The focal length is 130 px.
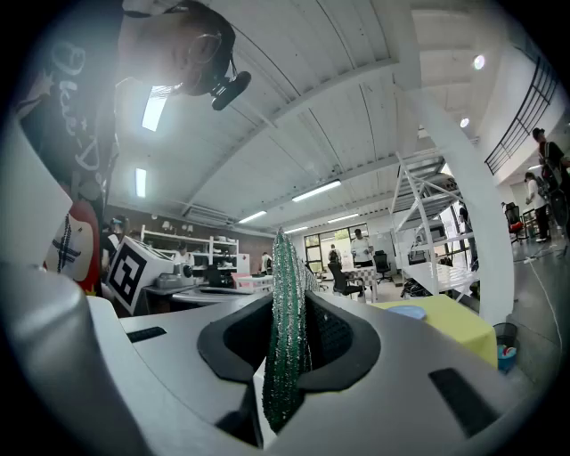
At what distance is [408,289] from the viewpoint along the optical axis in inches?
77.27

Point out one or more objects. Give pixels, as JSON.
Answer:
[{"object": "green glittery scrubber", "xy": [288, 329]}]

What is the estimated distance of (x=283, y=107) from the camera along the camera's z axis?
1431 millimetres

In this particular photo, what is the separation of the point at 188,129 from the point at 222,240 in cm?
366.1

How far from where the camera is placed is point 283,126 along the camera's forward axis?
1778 mm

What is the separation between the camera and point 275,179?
10.151 ft

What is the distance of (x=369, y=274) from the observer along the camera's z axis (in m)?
2.40

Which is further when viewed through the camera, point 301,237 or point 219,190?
point 301,237

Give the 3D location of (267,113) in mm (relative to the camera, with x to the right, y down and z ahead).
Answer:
(-334, -1577, 1519)

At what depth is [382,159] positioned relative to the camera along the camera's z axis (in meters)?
2.46

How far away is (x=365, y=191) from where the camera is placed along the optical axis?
3974mm

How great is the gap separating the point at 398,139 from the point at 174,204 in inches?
236.86

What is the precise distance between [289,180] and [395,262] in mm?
5370

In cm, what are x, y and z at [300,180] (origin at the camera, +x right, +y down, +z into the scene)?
(21.8, -116.2, 320.6)

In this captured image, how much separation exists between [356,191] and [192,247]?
5542 mm

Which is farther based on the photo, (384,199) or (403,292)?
(384,199)

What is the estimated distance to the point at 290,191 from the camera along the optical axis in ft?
12.12

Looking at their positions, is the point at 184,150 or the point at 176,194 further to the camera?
the point at 176,194
